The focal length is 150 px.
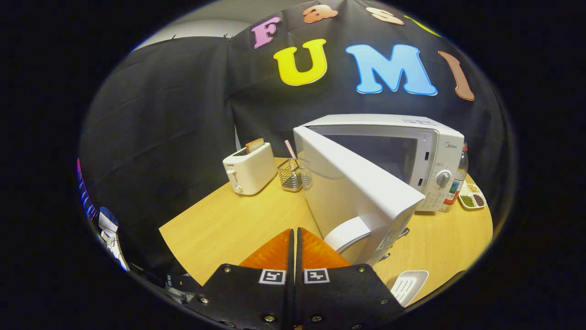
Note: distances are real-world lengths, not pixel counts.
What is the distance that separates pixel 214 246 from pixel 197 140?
2.426 ft

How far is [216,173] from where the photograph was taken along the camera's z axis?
0.906 meters

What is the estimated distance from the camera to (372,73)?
43.0cm

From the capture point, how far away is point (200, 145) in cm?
78.0

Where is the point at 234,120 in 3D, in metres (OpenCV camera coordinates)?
(-0.449, -0.410, 0.950)

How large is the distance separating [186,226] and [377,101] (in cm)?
92.2

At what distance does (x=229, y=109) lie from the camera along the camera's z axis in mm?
892

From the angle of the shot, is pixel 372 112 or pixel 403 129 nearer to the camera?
pixel 403 129

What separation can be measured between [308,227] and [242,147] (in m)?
0.889

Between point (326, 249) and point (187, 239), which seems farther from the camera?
point (187, 239)

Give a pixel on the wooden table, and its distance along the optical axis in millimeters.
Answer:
(219, 229), 383 millimeters

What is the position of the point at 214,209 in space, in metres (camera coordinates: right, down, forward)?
(-0.309, 0.164, 0.487)

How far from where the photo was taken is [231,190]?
0.610 m

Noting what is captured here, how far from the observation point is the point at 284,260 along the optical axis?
0.086m

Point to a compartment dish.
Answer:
(472, 196)

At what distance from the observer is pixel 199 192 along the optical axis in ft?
2.661

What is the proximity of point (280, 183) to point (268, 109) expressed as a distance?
0.516m

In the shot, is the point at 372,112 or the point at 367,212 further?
the point at 372,112

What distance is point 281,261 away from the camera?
0.084 m
